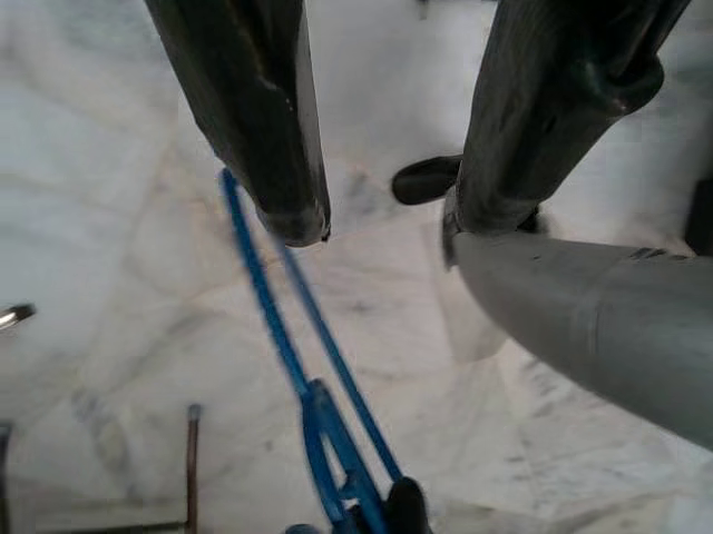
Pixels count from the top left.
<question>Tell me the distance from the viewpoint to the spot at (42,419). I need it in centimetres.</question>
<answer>roughly 91.8 cm</answer>
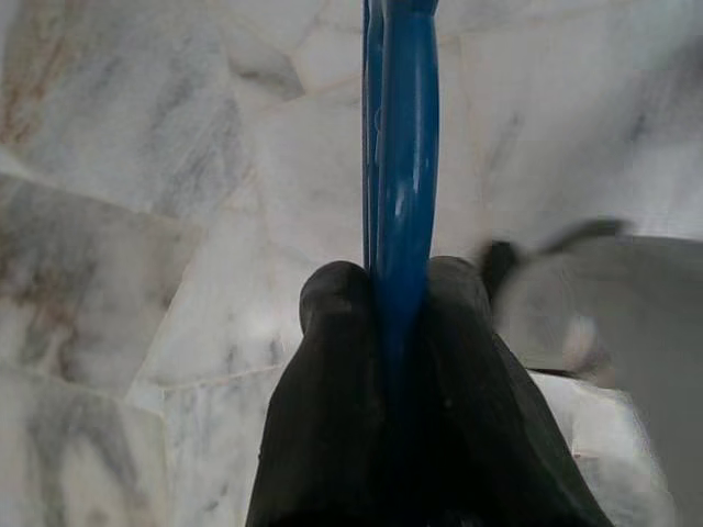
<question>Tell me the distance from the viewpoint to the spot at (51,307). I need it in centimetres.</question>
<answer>roughly 71.6 cm</answer>
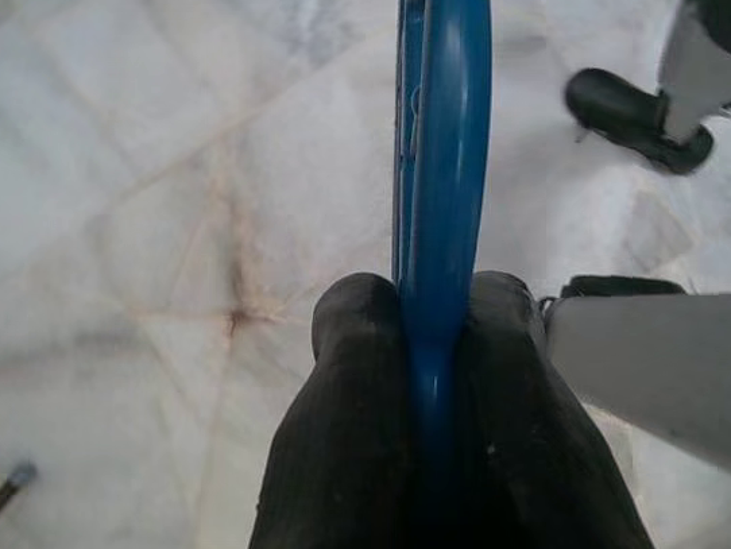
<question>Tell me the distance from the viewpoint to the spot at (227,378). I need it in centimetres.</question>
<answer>roughly 70.3 cm</answer>
